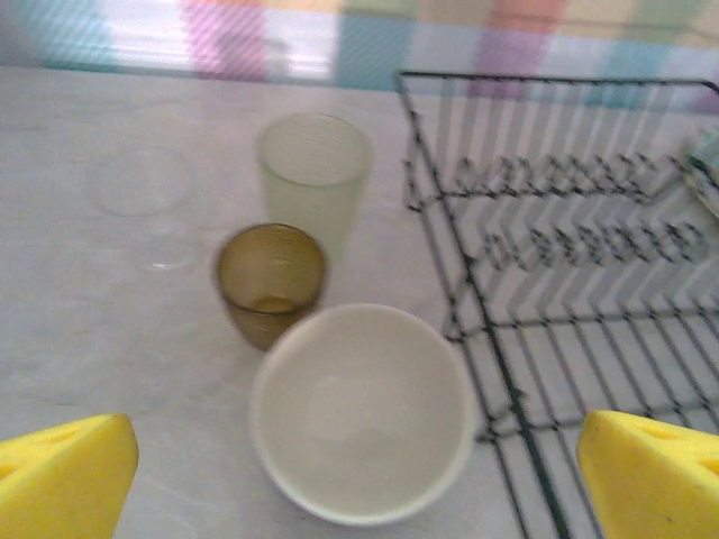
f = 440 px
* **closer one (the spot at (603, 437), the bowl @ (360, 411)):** spot at (603, 437)
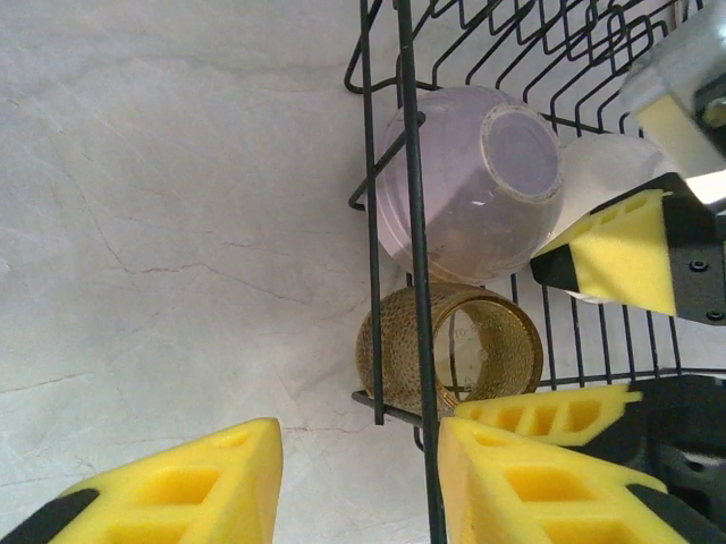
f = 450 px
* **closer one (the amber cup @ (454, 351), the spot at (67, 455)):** spot at (67, 455)
